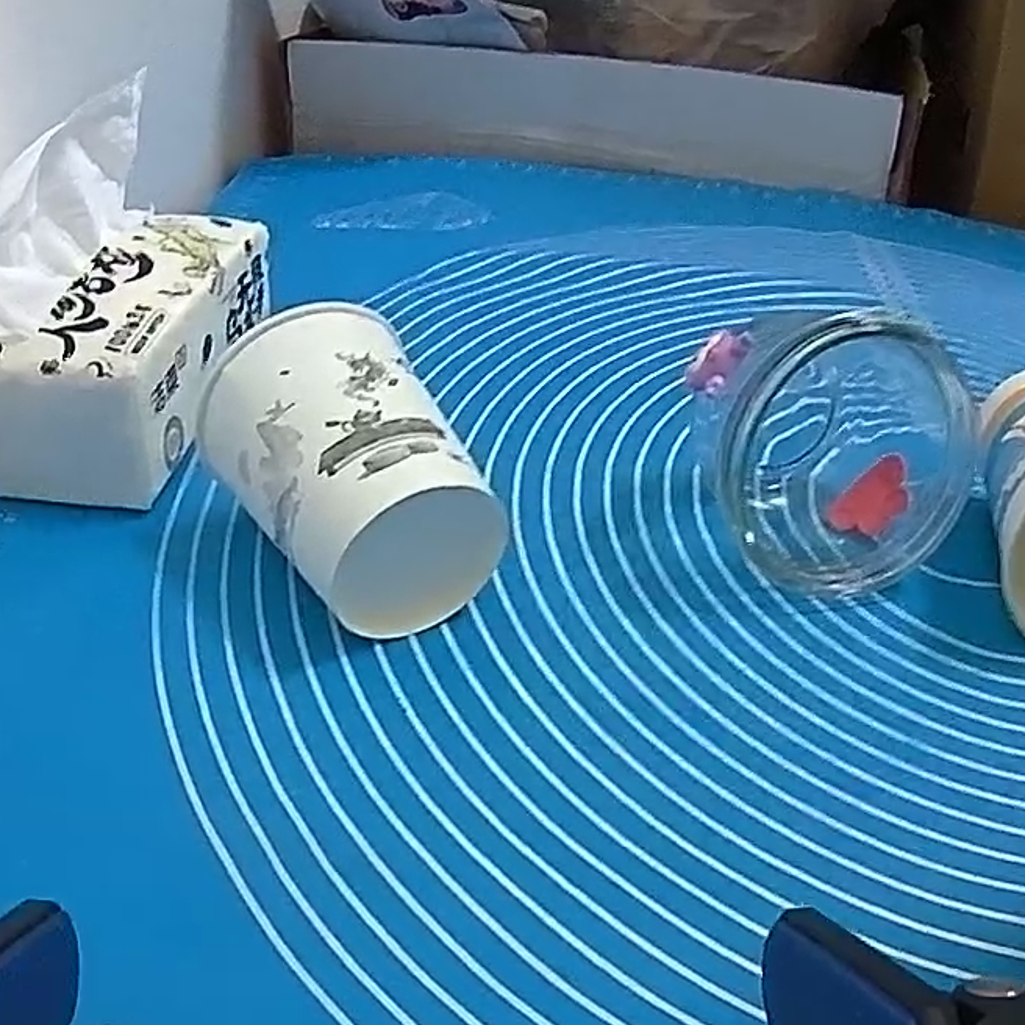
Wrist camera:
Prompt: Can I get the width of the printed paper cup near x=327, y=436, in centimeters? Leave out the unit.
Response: 5.6

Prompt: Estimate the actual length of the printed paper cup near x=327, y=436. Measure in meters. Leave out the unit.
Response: 0.097

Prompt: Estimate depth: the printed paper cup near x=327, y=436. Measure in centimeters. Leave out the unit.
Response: 29.6

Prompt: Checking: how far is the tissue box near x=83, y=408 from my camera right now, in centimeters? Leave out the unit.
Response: 33.6

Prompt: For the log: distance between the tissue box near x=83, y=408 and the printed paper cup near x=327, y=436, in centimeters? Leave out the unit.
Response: 9.0

